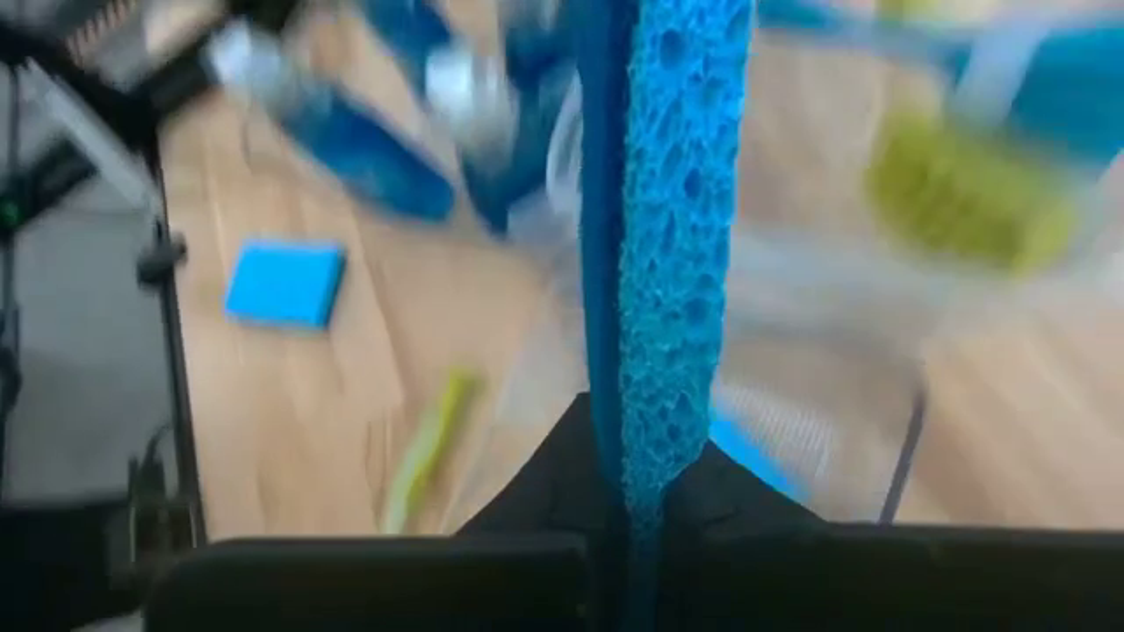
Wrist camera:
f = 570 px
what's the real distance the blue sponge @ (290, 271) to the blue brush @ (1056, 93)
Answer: 45.6 centimeters.
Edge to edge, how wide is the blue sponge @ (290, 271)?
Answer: 6.8 centimeters.
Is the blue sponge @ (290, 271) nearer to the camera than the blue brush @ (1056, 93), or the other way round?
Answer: The blue brush.
